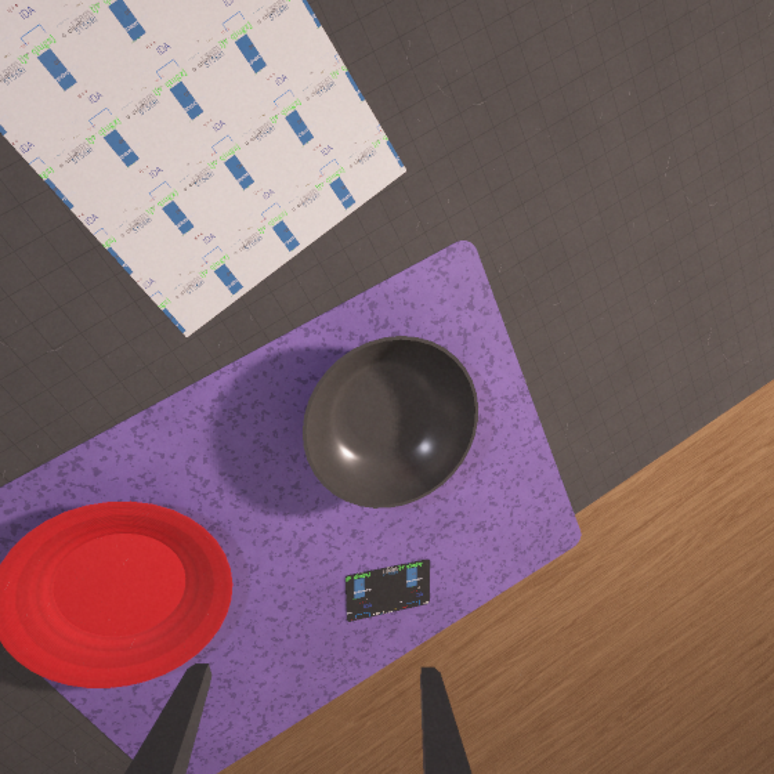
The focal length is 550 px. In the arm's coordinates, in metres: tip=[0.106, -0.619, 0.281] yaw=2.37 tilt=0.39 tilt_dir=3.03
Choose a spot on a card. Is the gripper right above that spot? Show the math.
Card: at (387, 589)
Where the gripper would land: (236, 332)
Gap right in the picture ≈ 0.124 m
Gap up in the picture ≈ -0.263 m
Picture right, in the arm's axes = (cos(yaw), sin(yaw)) = (cos(2.37), sin(2.37)) = (-0.717, 0.697)
Picture up, in the arm's axes = (-sin(yaw), cos(yaw)) = (-0.697, -0.717)
Move = gap right * picture right + gap up * picture up = 0.124 * (-0.717, 0.697) + (-0.263) * (-0.697, -0.717) = (0.094, 0.275) m
Goal = tip + move = (0.106, -0.619) + (0.094, 0.275) = (0.200, -0.344) m
Length of the move = sqrt(0.094^2 + 0.275^2) = 0.291 m
Lined up (within 0.02 m)? 0.291 >= 0.02, so no
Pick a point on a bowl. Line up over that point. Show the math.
Bowl: at (390, 422)
Where the gripper would land: (236, 332)
Gap right in the picture ≈ 0.123 m
Gap up in the picture ≈ -0.087 m
Picture right, in the arm's axes = (cos(yaw), sin(yaw)) = (cos(2.37), sin(2.37)) = (-0.717, 0.697)
Picture up, in the arm's axes = (-sin(yaw), cos(yaw)) = (-0.697, -0.717)
Move = gap right * picture right + gap up * picture up = 0.123 * (-0.717, 0.697) + (-0.087) * (-0.697, -0.717) = (-0.028, 0.148) m
Goal = tip + move = (0.106, -0.619) + (-0.028, 0.148) = (0.078, -0.471) m
Length of the move = sqrt((-0.028)^2 + 0.148^2) = 0.151 m
Already lined up (within 0.02 m)? 0.151 >= 0.02, so no
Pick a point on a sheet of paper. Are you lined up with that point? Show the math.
Sheet of paper: at (191, 134)
Where the gripper would land: (236, 332)
Gap right in the picture ≈ -0.019 m
Gap up in the picture ≈ 0.137 m
Picture right, in the arm's axes = (cos(yaw), sin(yaw)) = (cos(2.37), sin(2.37)) = (-0.717, 0.697)
Picture up, in the arm's axes = (-sin(yaw), cos(yaw)) = (-0.697, -0.717)
Move = gap right * picture right + gap up * picture up = -0.019 * (-0.717, 0.697) + 0.137 * (-0.697, -0.717) = (-0.082, -0.111) m
Goal = tip + move = (0.106, -0.619) + (-0.082, -0.111) = (0.024, -0.730) m
Length of the move = sqrt((-0.082)^2 + (-0.111)^2) = 0.138 m
Lined up (within 0.02 m)? 0.138 >= 0.02, so no
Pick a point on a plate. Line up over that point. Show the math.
Plate: at (112, 595)
Where the gripper would land: (236, 332)
Gap right in the picture ≈ -0.115 m
Gap up in the picture ≈ -0.213 m
Picture right, in the arm's axes = (cos(yaw), sin(yaw)) = (cos(2.37), sin(2.37)) = (-0.717, 0.697)
Picture up, in the arm's axes = (-sin(yaw), cos(yaw)) = (-0.697, -0.717)
Move = gap right * picture right + gap up * picture up = -0.115 * (-0.717, 0.697) + (-0.213) * (-0.697, -0.717) = (0.231, 0.073) m
Goal = tip + move = (0.106, -0.619) + (0.231, 0.073) = (0.337, -0.546) m
Length of the move = sqrt(0.231^2 + 0.073^2) = 0.242 m
Already lined up (within 0.02 m)? 0.242 >= 0.02, so no
